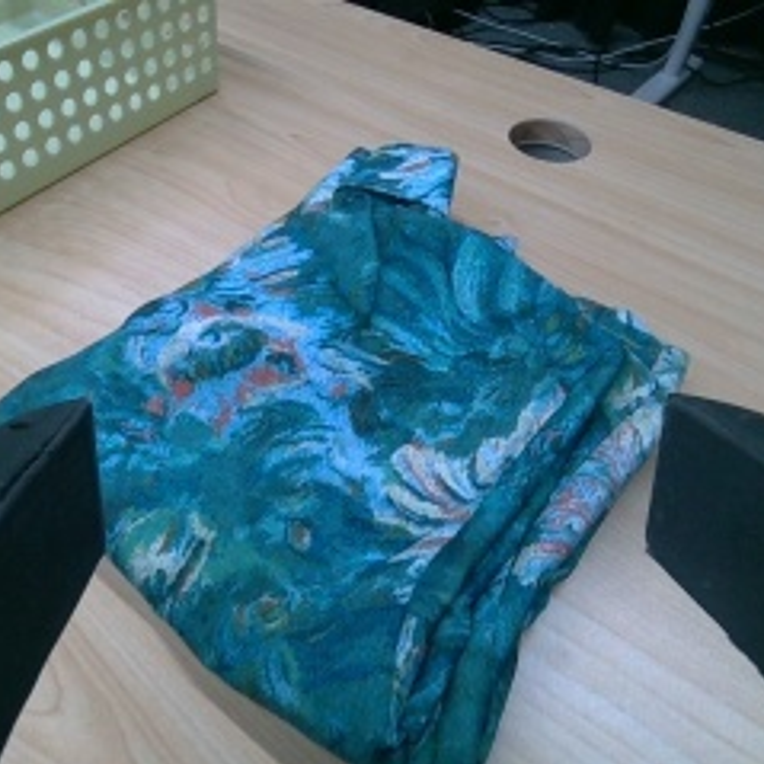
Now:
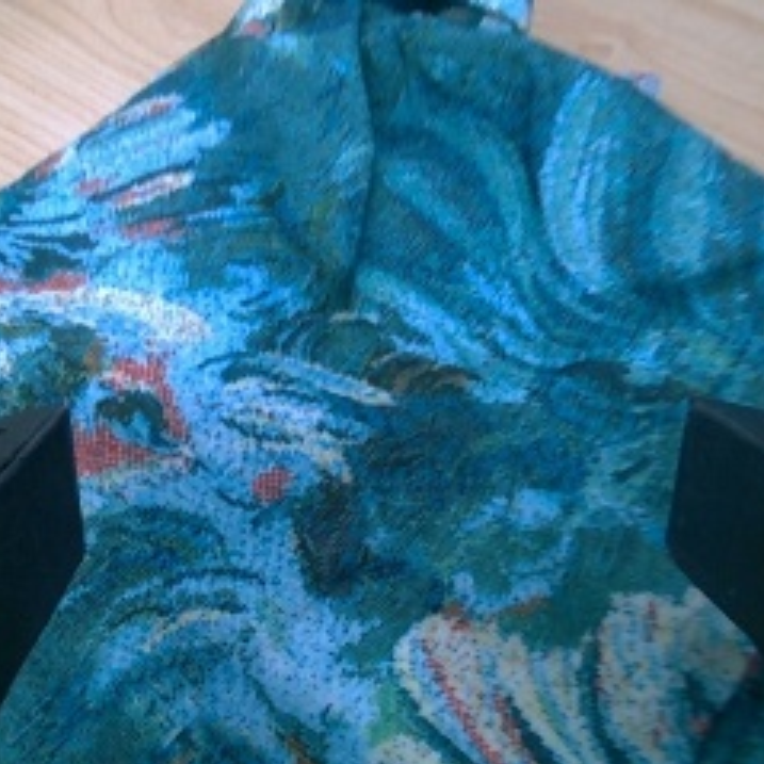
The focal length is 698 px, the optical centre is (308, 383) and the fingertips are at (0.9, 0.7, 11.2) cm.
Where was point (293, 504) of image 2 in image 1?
[348, 399]
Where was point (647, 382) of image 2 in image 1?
[496, 357]
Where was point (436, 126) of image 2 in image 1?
[407, 254]
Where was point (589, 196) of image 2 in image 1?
[472, 283]
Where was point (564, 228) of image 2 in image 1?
[462, 296]
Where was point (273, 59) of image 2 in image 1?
[331, 223]
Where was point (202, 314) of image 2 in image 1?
[307, 326]
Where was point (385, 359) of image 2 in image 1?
[385, 350]
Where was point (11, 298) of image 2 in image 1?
[224, 316]
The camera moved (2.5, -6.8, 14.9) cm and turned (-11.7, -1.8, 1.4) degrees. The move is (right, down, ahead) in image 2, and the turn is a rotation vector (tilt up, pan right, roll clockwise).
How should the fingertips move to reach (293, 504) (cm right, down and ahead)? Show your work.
Same point in image 1: (348, 399)
Lens distortion: small
Without the rotation = (348, 399) rotated by (11.7, 1.8, -1.4) degrees = (370, 254)
Shift in y = 254 - 504 = -250 px
Pixels from centre = 254 - 383 = -129 px
Depth = (focal length * move down - pixels from centre * move ahead) / shift = (698 * (-6.8) - (-129) * 14.9) / (-250) = (-4746.4 - (-1922.1)) / (-250) = -2824.3 / (-250) = 11.3 cm
Right of the camera = (x - centre x) * depth / focal length = (293 - 308) * 11.3 / 698 = -0.2 cm
Down from the camera = (y - centre y) * depth / focal length = (504 - 383) * 11.3 / 698 = 2.0 cm
Offset = (right, down, depth) - fingertips = (-0.2, 2.0, 11.3) - (0.9, 0.7, 11.2) = (-1.1, 1.3, 0.1) cm
Between the fingers? maybe
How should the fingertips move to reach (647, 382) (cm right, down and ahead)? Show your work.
Same point in image 1: (496, 357)
Lens distortion: small
Without the rotation = (496, 357) rotated by (11.7, 1.8, -1.4) degrees = (523, 205)
Shift in y = 205 - 382 = -177 px
Pixels from centre = 205 - 383 = -178 px
Depth = (focal length * move down - pixels from centre * move ahead) / shift = (698 * (-6.8) - (-178) * 14.9) / (-177) = (-4746.4 - (-2652.2)) / (-177) = -2094.2 / (-177) = 11.8 cm
Right of the camera = (x - centre x) * depth / focal length = (647 - 308) * 11.8 / 698 = 5.7 cm
Down from the camera = (y - centre y) * depth / focal length = (382 - 383) * 11.8 / 698 = 0.0 cm
Offset = (right, down, depth) - fingertips = (5.7, 0.0, 11.8) - (0.9, 0.7, 11.2) = (4.8, -0.7, 0.6) cm
Between the fingers? maybe
